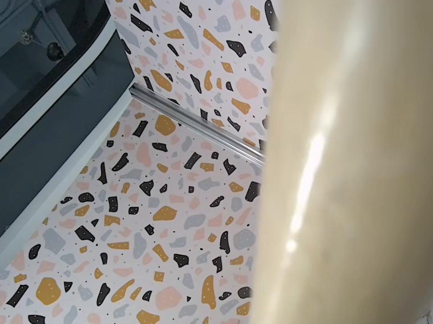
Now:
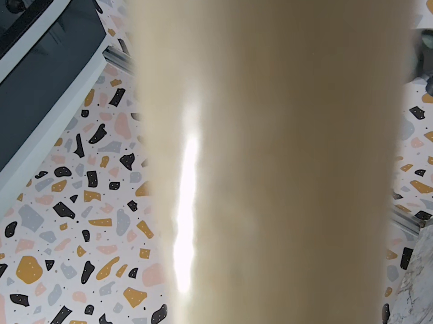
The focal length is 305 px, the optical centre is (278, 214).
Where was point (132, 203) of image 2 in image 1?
[149, 227]
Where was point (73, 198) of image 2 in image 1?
[94, 222]
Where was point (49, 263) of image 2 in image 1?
[67, 285]
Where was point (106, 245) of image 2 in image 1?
[123, 268]
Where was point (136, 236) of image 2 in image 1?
[152, 259]
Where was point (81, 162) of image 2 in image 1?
[104, 188]
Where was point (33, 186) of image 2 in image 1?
[58, 210]
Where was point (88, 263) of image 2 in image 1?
[104, 285]
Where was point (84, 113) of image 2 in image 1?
[109, 143]
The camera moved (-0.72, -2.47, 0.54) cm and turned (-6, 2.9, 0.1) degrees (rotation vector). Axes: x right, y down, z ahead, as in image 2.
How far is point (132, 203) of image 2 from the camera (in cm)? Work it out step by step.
Match in image 1: (149, 227)
Lens distortion: small
With the camera's turn undone = (149, 227) rotated by (6, -2.9, -0.1) degrees = (130, 195)
Shift in y = 195 - 203 = -8 px, too small to triangulate
Estimated depth ≈ 78.7 cm
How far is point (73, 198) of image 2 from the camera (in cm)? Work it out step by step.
Match in image 1: (94, 222)
Lens distortion: small
With the camera's turn undone = (94, 222) rotated by (6, -2.9, -0.1) degrees = (72, 190)
Shift in y = 190 - 198 = -8 px, too small to triangulate
Estimated depth ≈ 77.7 cm
